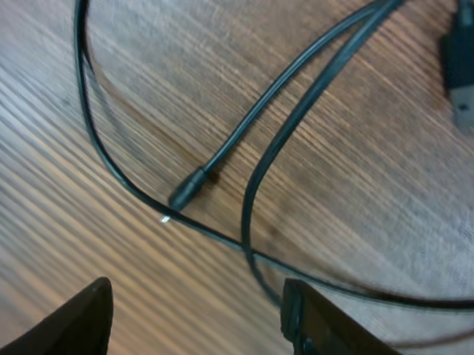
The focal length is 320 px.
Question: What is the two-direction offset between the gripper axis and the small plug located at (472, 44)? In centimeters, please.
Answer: right by 8.1, up by 6.8

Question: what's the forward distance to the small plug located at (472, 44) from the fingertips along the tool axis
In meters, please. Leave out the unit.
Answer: 0.031

